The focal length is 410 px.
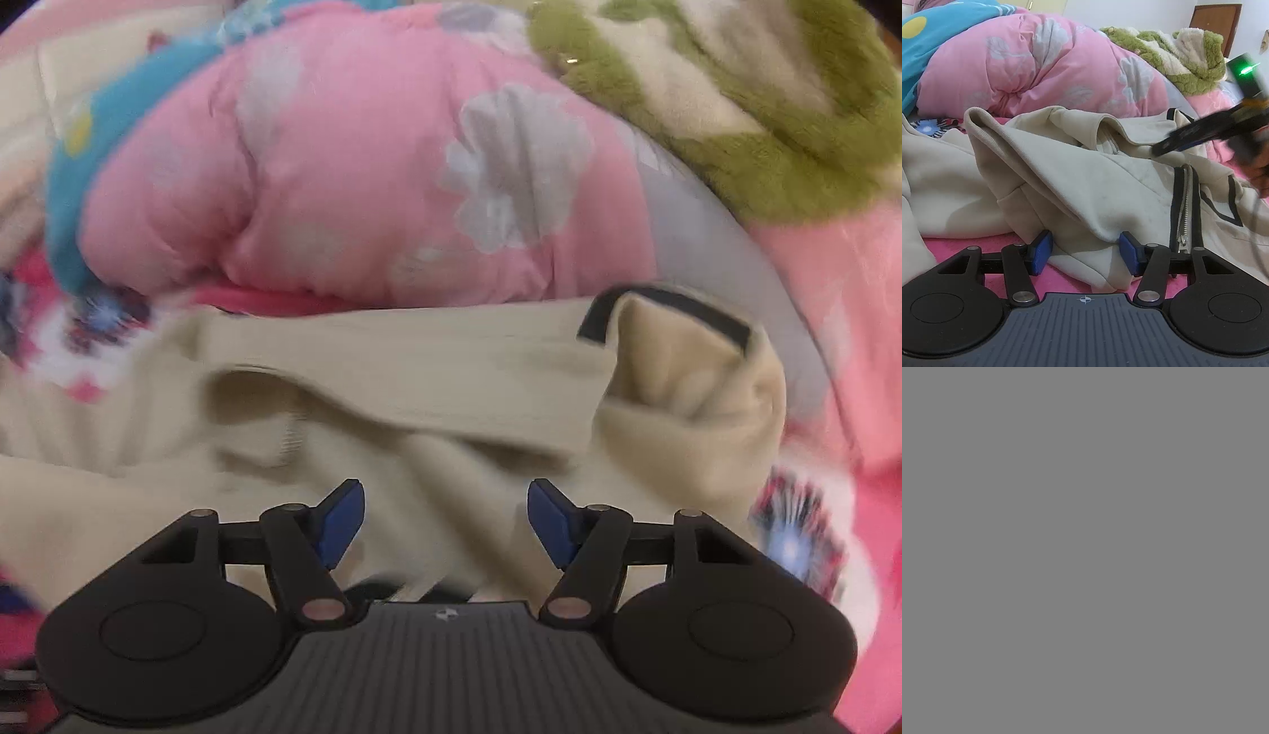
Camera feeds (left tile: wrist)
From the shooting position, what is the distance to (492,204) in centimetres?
23.8

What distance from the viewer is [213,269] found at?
32.8 cm

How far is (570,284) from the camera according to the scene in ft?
0.83

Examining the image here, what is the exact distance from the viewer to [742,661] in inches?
1.59

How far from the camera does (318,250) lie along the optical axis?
264mm

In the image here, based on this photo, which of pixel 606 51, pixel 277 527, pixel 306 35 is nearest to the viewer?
pixel 277 527

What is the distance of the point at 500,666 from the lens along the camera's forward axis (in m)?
0.05

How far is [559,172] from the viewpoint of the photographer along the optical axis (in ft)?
0.71

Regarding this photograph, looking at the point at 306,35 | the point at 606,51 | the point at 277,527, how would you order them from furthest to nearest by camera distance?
the point at 306,35, the point at 606,51, the point at 277,527

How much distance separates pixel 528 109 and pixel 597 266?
105mm

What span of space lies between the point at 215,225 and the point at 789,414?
0.48 m

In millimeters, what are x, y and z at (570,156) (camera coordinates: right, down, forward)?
(70, -132, 210)

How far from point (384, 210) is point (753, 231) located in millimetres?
230

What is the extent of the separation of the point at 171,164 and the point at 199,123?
0.04 m

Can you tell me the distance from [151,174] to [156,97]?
10.4cm

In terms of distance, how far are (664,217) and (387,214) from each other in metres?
0.17

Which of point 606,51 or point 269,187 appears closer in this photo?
point 606,51

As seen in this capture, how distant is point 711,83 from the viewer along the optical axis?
0.510ft

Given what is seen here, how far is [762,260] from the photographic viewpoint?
7.89 inches

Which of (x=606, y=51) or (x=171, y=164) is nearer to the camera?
(x=606, y=51)

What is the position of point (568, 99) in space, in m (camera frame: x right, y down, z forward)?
(0.072, -0.170, 0.201)

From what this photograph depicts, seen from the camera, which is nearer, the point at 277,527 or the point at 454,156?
the point at 277,527

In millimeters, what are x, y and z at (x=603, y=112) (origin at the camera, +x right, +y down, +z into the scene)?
(92, -162, 199)
